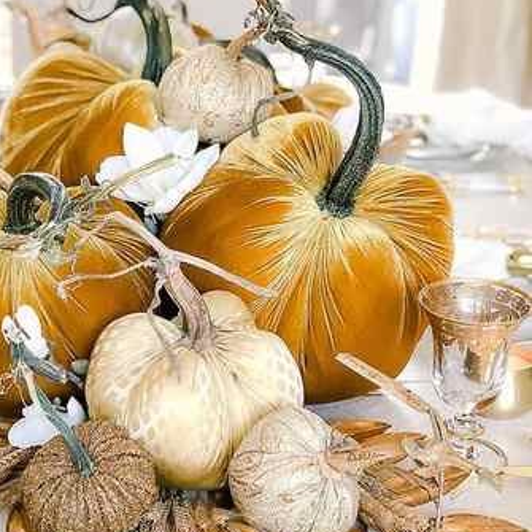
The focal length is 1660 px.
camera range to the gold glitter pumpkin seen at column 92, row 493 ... 1.07 m
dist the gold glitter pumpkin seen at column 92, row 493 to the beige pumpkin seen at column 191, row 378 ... 0.10 m
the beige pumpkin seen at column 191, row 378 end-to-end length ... 0.19 m
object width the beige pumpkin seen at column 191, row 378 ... 0.13 m
